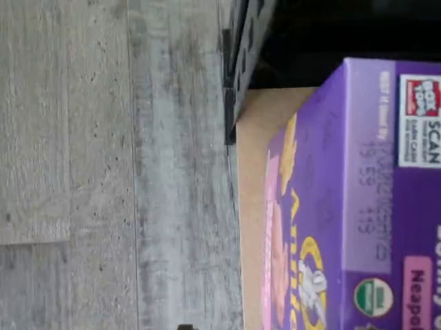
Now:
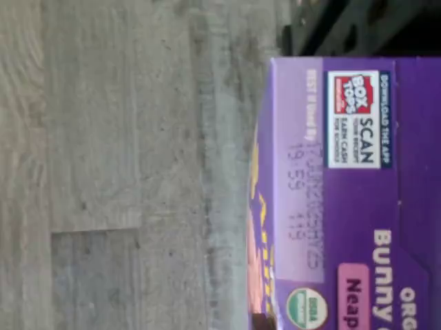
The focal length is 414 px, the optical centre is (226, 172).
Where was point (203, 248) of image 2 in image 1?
[137, 262]
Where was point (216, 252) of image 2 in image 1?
[151, 266]
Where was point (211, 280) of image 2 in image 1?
[144, 296]
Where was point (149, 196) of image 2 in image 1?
[79, 206]
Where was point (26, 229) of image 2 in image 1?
out of view
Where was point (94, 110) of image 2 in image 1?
[23, 114]
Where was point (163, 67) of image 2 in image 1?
[98, 70]
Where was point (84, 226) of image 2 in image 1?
[8, 238]
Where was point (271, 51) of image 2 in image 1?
[212, 55]
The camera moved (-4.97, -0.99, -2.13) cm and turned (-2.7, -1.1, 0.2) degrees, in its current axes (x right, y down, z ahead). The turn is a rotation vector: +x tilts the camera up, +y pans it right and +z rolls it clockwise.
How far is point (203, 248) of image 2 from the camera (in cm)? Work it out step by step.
Same point in image 1: (137, 262)
Lens distortion: small
Corrected for the turn = (137, 262) rotated by (2.7, 1.1, -0.2) degrees = (146, 242)
Disparity in x = 146 - 203 = -57 px
Pixels from centre = 146 - 226 = -80 px
Depth = (focal length * move right - pixels from centre * move ahead) / disparity = (414 * (-4.97) - (-80) * (-2.13)) / (-57) = (-2057.58 - 170.4) / (-57) = -2227.98 / (-57) = 39.1 cm
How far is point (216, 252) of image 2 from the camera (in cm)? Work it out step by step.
Same point in image 1: (151, 266)
Lens distortion: small
Corrected for the turn = (151, 266) rotated by (2.7, 1.1, -0.2) degrees = (160, 246)
Disparity in x = 160 - 216 = -56 px
Pixels from centre = 160 - 226 = -66 px
Depth = (focal length * move right - pixels from centre * move ahead) / disparity = (414 * (-4.97) - (-66) * (-2.13)) / (-56) = (-2057.58 - 140.58) / (-56) = -2198.16 / (-56) = 39.3 cm
